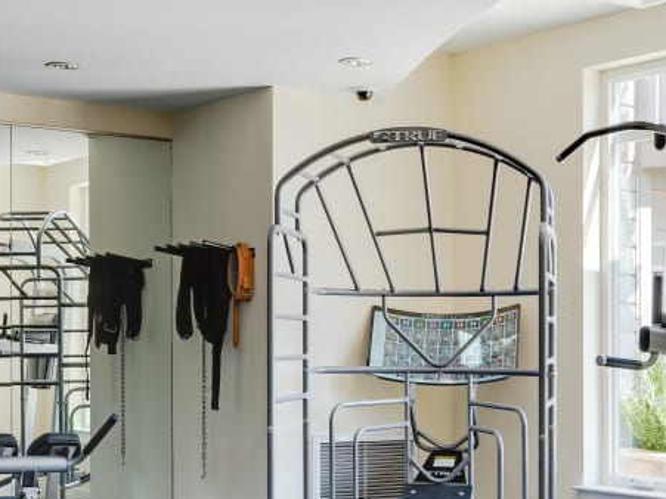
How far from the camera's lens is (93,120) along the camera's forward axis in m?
6.54

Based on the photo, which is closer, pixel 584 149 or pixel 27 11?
pixel 27 11

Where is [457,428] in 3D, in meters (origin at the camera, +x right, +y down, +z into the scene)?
(0.62, 0.90, 6.54)

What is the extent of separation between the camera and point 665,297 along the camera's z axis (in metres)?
5.79

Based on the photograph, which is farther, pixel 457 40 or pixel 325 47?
pixel 457 40

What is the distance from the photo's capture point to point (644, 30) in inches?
227

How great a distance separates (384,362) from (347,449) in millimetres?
457

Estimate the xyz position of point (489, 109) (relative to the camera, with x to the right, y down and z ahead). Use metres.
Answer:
(0.76, -0.68, 6.49)

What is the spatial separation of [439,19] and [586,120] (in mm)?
1325

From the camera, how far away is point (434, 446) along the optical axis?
5.77 m

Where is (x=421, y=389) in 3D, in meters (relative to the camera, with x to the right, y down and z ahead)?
(0.44, 0.69, 6.47)

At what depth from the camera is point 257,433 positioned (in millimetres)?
6075

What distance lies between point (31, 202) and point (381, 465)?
2.12 meters

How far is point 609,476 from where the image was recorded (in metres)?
5.92

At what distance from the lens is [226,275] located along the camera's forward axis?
20.3ft

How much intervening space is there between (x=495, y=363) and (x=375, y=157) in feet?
3.84

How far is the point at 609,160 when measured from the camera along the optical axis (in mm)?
6000

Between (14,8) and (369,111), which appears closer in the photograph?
(14,8)

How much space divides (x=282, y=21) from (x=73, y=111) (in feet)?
6.21

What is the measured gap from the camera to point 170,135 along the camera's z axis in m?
6.78

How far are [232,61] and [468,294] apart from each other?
4.80 ft
